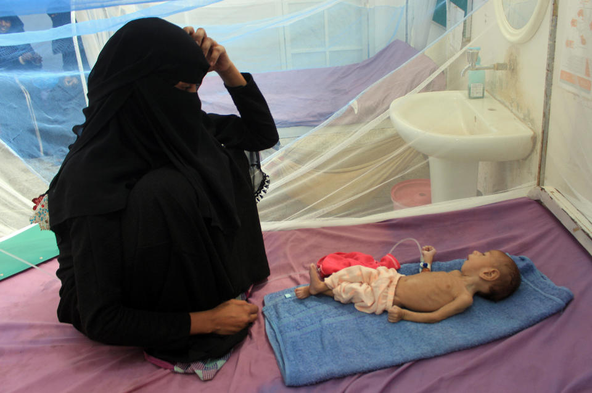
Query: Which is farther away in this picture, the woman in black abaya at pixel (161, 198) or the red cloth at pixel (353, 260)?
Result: The red cloth, I'd say.
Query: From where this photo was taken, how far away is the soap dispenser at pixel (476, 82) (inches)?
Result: Its depth is about 80.8in.
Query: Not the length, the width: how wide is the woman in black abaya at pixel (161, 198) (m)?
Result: It's about 0.475m across.
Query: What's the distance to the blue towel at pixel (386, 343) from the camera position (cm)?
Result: That's 145.4cm.
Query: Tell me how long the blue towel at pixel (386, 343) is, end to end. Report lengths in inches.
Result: 29.0in or so.
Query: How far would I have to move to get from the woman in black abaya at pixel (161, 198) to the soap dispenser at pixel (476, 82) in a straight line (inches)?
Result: About 47.4in.
